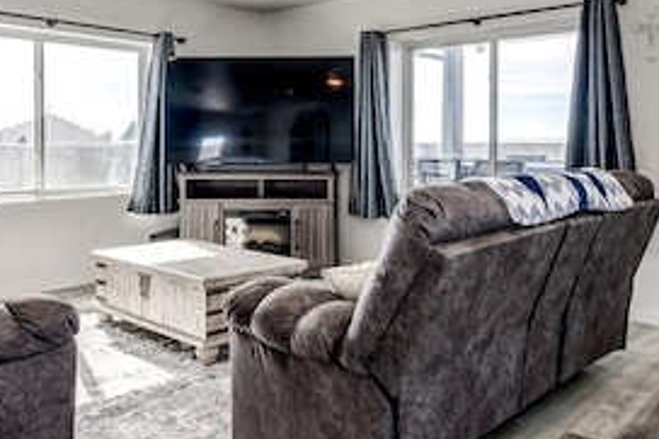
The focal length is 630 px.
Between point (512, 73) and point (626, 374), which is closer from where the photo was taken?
point (626, 374)

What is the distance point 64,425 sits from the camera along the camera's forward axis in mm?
2263

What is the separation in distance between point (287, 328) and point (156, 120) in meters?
3.74

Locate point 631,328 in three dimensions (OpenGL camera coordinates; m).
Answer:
(1.82, -0.64, -3.65)

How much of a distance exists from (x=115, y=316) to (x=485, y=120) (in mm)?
2816

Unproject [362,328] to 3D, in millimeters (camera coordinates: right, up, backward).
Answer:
(105, -296, -1806)

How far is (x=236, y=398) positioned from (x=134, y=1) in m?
4.05

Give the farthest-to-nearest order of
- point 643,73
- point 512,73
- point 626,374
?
point 512,73
point 643,73
point 626,374

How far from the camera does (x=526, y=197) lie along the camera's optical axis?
6.61ft

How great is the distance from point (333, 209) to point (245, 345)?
10.3ft

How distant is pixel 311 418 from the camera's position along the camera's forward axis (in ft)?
6.76

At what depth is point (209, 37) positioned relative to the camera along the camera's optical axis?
5796mm

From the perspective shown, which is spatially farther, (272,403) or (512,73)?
(512,73)

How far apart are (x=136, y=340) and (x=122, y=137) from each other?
2.36 metres

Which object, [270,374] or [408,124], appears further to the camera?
[408,124]

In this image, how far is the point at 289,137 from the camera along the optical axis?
5.42 meters

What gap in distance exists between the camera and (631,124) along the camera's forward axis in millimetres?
3601

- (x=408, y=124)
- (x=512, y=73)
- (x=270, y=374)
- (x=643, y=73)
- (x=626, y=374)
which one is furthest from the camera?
(x=408, y=124)

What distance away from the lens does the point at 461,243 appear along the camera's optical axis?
1.75 meters

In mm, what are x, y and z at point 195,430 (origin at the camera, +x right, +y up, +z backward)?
(-496, -803, -2652)

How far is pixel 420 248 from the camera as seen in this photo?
1.66 meters

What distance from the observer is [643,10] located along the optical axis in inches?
138

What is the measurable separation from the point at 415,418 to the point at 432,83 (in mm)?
3621
